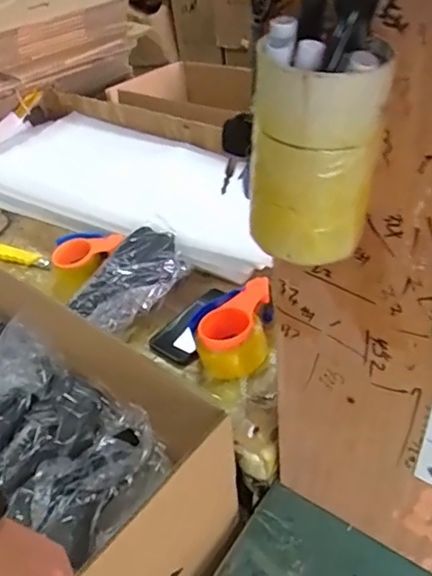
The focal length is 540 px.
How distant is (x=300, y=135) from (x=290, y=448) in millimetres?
474

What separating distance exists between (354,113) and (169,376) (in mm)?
449

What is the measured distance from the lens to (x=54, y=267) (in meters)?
1.010

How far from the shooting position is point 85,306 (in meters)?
0.837

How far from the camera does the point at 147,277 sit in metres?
0.874

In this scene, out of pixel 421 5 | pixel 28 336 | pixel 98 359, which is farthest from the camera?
pixel 28 336

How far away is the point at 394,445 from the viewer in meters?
0.553

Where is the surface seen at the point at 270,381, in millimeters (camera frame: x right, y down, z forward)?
(76, 129, 751)

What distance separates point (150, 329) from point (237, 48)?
190.4 centimetres

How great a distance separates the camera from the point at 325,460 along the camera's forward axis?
2.117 feet

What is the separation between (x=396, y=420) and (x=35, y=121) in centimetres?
122.1

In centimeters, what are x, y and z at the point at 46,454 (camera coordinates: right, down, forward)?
(-23.2, 22.9, 75.2)

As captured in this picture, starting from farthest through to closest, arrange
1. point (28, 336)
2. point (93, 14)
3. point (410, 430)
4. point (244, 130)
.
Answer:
point (93, 14)
point (28, 336)
point (410, 430)
point (244, 130)

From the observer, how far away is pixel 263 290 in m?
0.816

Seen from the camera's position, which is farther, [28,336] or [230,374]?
[28,336]

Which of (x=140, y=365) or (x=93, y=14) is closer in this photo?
(x=140, y=365)

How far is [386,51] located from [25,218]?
975 millimetres

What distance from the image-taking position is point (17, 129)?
1317mm

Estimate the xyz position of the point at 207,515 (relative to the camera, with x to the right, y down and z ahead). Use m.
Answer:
(-0.010, 0.275, 0.663)

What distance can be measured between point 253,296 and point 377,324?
350 mm

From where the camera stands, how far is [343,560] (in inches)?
26.37

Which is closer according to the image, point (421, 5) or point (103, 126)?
point (421, 5)

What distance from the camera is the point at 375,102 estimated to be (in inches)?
11.50
